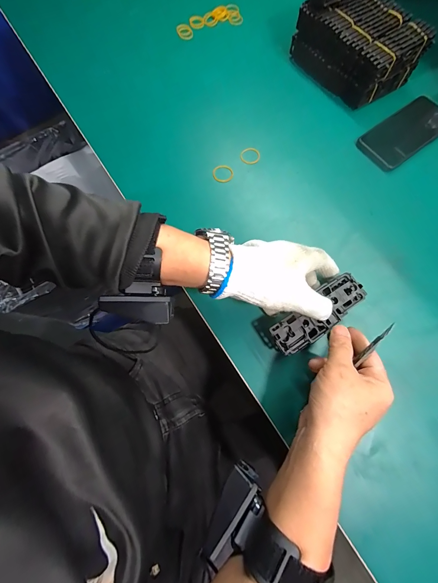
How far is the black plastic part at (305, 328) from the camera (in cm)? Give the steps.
Edges: (276, 349), (357, 282)
True size ≈ 12.7 cm
Size in pixels = √((357 - 276)² + (349 - 282)²) = 105 px
Focal length ≈ 280 px
Depth = focal length · true size / size in pixels = 280 · 12.7 / 105 = 33.9 cm
